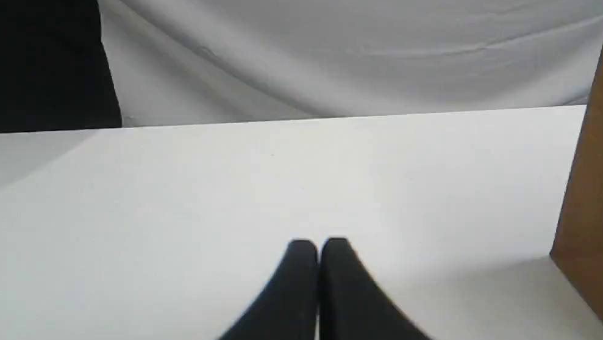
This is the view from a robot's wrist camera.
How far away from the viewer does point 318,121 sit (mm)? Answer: Estimated at 719 mm.
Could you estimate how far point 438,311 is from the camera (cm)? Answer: The depth is 40.4 cm.
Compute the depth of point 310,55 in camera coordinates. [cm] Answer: About 125.0 cm from the camera.
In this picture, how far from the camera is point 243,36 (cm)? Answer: I'd say 117.6 cm.
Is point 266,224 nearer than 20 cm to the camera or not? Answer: No.
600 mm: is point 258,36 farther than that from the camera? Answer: Yes.
